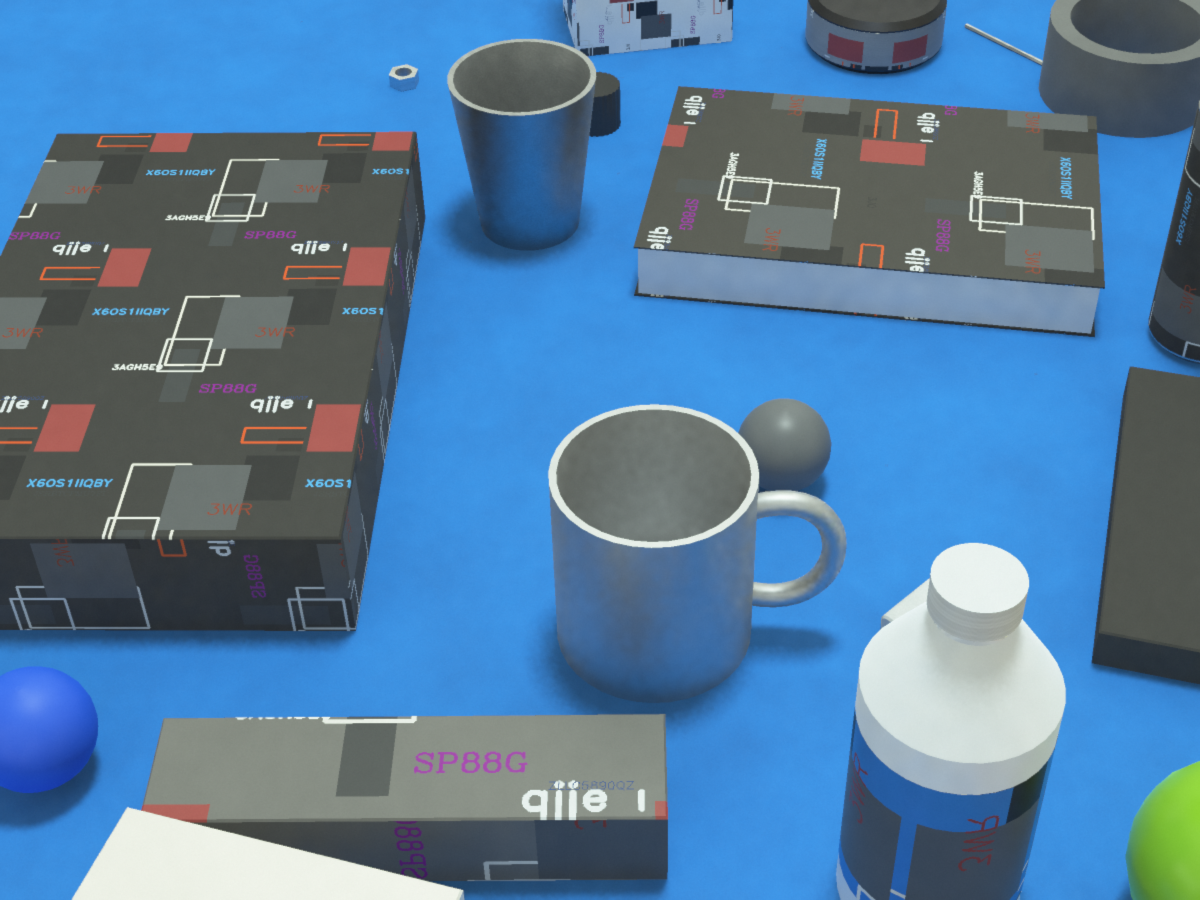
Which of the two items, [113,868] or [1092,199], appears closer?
[113,868]

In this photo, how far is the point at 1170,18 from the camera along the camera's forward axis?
41.92 inches

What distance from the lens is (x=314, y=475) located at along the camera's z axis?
75.1cm

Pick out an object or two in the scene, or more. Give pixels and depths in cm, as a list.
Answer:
- ball (787, 443): 78.9 cm
- nut (404, 78): 108.4 cm

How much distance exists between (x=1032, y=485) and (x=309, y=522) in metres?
0.329

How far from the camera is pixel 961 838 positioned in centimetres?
58.8

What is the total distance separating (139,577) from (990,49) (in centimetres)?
64.5

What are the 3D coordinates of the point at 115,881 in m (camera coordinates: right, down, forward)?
(-0.164, 0.146, 0.607)

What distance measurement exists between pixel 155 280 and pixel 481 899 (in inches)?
14.07

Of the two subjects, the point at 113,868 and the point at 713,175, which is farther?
the point at 713,175

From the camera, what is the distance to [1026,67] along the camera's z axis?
1.094m

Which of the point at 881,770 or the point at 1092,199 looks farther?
the point at 1092,199

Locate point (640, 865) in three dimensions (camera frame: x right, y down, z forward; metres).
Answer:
(0.015, 0.153, 0.658)

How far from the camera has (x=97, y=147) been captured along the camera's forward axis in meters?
0.945

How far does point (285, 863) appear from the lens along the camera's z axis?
0.610 meters

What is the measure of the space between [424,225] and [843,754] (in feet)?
1.365

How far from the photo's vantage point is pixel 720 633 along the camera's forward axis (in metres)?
0.713

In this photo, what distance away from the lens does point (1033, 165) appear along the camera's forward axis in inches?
37.70
